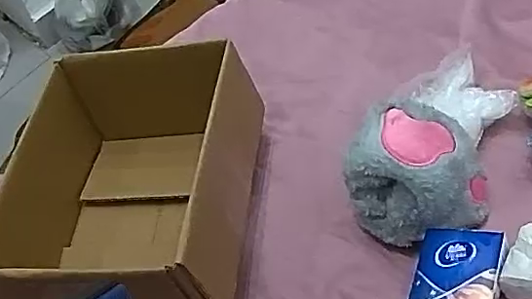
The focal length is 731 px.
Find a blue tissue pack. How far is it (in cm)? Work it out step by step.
Position in the image: (456, 286)
Edges: (412, 280), (500, 294)
Size in the image = sqrt((500 - 412)**2 + (294 - 280)**2) = 89 px
Physical size ~ 5.2 cm
Distance from the camera = focal length * physical size / size in the image = 731 * 5.2 / 89 = 42.7 cm
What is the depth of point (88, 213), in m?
0.529
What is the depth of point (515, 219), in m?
0.453
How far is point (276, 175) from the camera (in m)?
0.526
